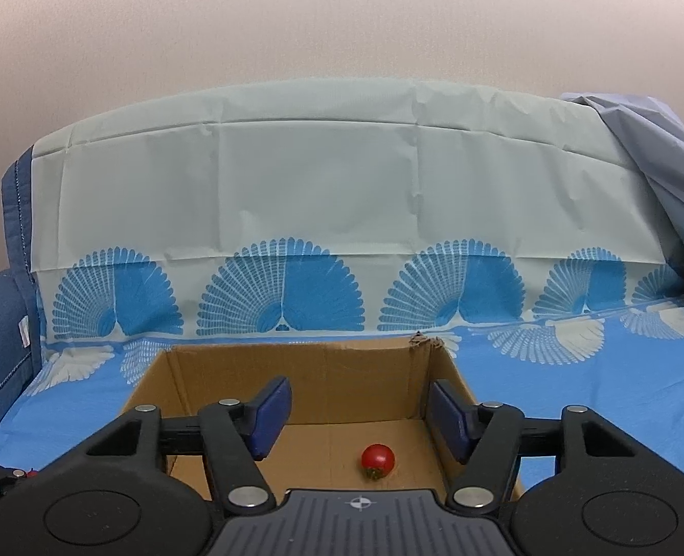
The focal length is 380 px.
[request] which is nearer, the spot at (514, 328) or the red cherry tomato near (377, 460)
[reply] red cherry tomato near (377, 460)
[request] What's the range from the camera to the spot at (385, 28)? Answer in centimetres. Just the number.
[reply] 68.3
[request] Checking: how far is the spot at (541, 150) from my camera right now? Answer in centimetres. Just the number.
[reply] 63.1
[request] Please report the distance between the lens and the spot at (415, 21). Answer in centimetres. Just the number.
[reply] 68.1
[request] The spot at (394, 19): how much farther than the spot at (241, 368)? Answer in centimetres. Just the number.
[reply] 30.0
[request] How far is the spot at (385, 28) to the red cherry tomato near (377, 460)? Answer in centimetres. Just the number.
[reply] 78.7
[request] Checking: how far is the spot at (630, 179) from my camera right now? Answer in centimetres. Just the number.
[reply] 65.1
